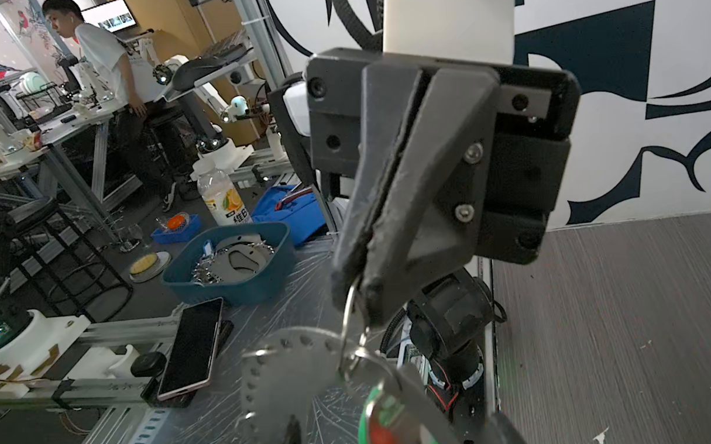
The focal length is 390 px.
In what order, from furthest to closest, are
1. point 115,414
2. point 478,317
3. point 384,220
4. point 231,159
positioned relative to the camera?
1. point 231,159
2. point 115,414
3. point 478,317
4. point 384,220

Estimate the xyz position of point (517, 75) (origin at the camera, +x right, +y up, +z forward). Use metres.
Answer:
(0.058, 0.049, 0.134)

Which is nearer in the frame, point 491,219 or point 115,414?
point 491,219

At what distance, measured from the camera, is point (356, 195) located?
3.82 inches

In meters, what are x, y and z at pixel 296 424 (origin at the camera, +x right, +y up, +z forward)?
(-0.013, -0.043, 0.092)

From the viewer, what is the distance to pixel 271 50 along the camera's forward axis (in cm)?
63.1

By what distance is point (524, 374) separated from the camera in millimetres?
462

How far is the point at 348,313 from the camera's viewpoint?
0.09 metres

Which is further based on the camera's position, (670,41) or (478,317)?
(670,41)

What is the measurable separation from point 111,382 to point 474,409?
0.56 metres

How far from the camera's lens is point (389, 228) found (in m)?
0.09

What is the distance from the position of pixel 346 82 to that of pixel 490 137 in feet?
0.18

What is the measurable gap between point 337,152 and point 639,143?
63.3 centimetres

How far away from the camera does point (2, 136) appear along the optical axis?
2.59 metres

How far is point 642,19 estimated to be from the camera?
49.2cm

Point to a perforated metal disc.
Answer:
(283, 374)

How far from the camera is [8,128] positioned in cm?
267.2

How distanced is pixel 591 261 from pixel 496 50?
1.729 feet

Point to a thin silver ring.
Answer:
(350, 303)
